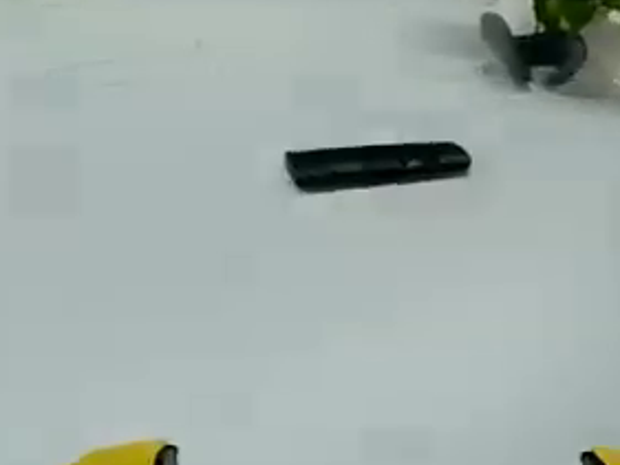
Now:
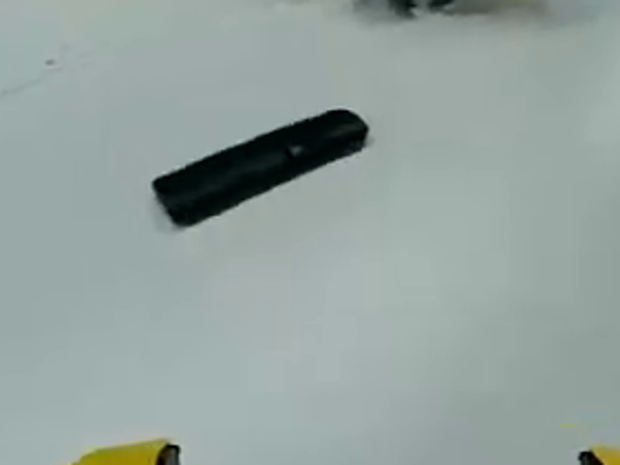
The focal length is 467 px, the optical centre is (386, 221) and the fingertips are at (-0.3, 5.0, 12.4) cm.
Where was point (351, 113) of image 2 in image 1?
[459, 147]
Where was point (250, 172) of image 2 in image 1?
[369, 168]
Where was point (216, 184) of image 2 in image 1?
[341, 168]
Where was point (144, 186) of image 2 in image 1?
[273, 158]
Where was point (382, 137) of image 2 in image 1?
[483, 173]
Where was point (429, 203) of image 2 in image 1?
[510, 231]
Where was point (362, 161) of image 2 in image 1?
[462, 187]
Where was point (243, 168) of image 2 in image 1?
[364, 163]
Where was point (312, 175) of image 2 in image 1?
[419, 185]
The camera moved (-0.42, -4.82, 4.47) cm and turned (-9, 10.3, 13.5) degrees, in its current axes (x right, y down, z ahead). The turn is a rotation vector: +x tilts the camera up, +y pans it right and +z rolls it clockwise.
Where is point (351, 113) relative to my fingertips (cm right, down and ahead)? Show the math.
In image 1: (459, 147)
Lens distortion: small
Corrected for the turn = (459, 147) rotated by (9, -10.3, -13.5) degrees = (348, 65)
Disparity in y = 65 - 113 = -48 px
Pixels from centre = 65 - 221 = -156 px
Depth = (focal length * move down - pixels from centre * move ahead) / disparity = (467 * (-4.82) - (-156) * 4.47) / (-48) = (-2250.94 - (-697.32)) / (-48) = -1553.62 / (-48) = 32.4 cm
Right of the camera ≈ -2.4 cm
Down from the camera ≈ -7.7 cm
Offset = (right, down, depth) - fingertips = (-2.4, -7.7, 32.4) - (-0.3, 5.0, 12.4) = (-2.1, -12.7, 20.0) cm
Between the fingers? no
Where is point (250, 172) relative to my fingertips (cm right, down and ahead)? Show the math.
In image 1: (369, 168)
Lens distortion: small
Corrected for the turn = (369, 168) rotated by (9, -10.3, -13.5) degrees = (261, 106)
Disparity in y = 106 - 172 = -66 px
Pixels from centre = 106 - 221 = -115 px
Depth = (focal length * move down - pixels from centre * move ahead) / disparity = (467 * (-4.82) - (-115) * 4.47) / (-66) = (-2250.94 - (-514.05)) / (-66) = -1736.89 / (-66) = 26.3 cm
Right of the camera ≈ -8.0 cm
Down from the camera ≈ -2.9 cm
Offset = (right, down, depth) - fingertips = (-8.0, -2.9, 26.3) - (-0.3, 5.0, 12.4) = (-7.7, -7.9, 13.9) cm
Between the fingers? no
